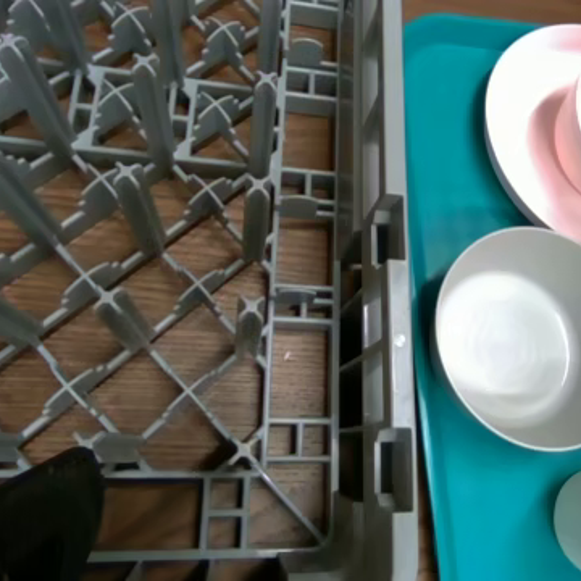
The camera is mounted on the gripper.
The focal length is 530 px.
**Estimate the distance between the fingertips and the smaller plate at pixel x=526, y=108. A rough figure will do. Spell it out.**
Thirty-four centimetres

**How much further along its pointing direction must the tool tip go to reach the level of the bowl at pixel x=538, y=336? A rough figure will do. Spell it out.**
Twenty-one centimetres

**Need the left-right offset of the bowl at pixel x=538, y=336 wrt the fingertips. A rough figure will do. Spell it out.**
Right by eleven centimetres

